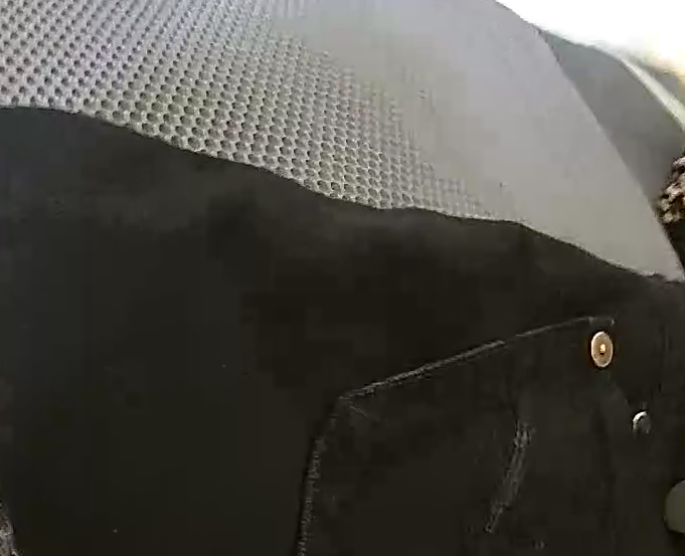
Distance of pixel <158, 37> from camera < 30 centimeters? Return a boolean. True
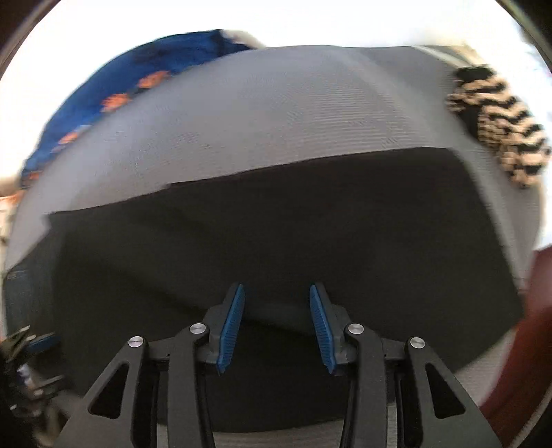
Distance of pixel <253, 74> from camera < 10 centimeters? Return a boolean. False
